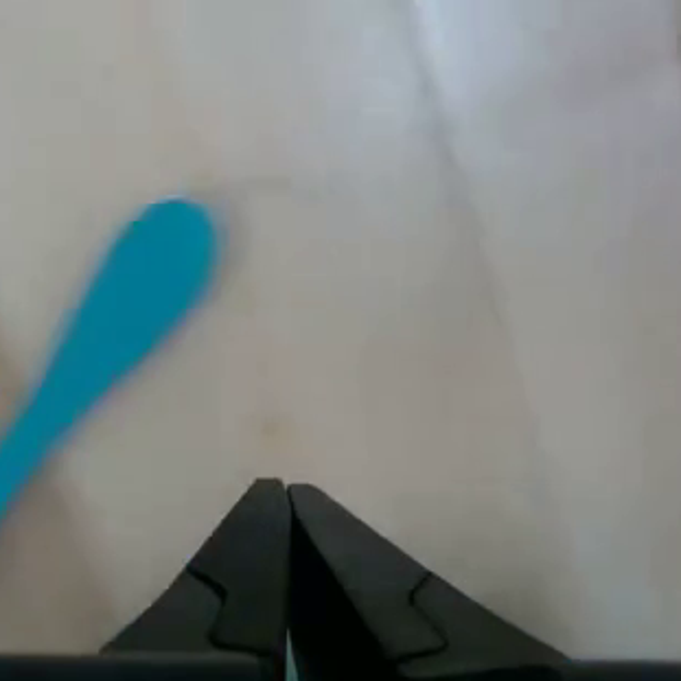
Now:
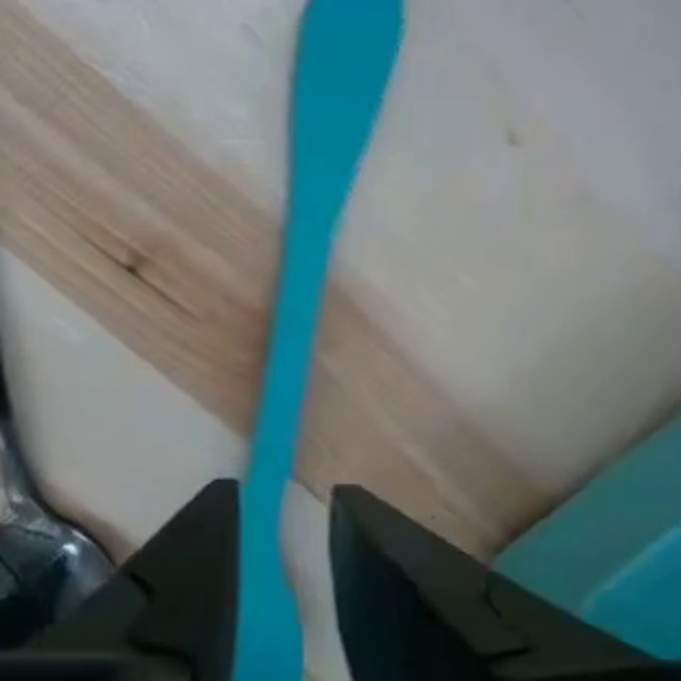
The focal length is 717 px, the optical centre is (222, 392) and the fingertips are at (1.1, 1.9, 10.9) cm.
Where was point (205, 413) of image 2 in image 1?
out of view
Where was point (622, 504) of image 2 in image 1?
out of view
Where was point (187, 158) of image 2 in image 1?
out of view
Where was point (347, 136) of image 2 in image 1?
[119, 351]
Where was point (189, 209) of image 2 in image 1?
out of view
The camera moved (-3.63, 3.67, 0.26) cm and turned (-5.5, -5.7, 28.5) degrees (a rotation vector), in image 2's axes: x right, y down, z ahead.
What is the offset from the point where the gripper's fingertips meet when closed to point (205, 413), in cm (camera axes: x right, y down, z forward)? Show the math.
Same point in image 1: out of view, so can't triangulate
Depth by eye ≈ 15.7 cm
Right of the camera = (x - centre x) · depth / focal length = (205 - 222) · 15.7 / 717 = -0.4 cm
Down from the camera = (y - centre y) · depth / focal length = (413 - 392) · 15.7 / 717 = 0.5 cm
Offset = (right, down, depth) - fingertips = (-0.4, 0.5, 15.7) - (1.1, 1.9, 10.9) = (-1.5, -1.4, 4.8) cm
Is that point where the fingertips would close? no
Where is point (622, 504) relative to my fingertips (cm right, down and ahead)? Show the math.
Same point in image 1: out of view, so can't triangulate
Depth by eye ≈ 15.0 cm
Right of the camera = (x - centre x) · depth / focal length = (622 - 222) · 15.0 / 717 = 8.4 cm
Down from the camera = (y - centre y) · depth / focal length = (504 - 392) · 15.0 / 717 = 2.3 cm
Offset = (right, down, depth) - fingertips = (8.4, 2.3, 15.0) - (1.1, 1.9, 10.9) = (7.3, 0.4, 4.1) cm
Is that point where the fingertips would close? no
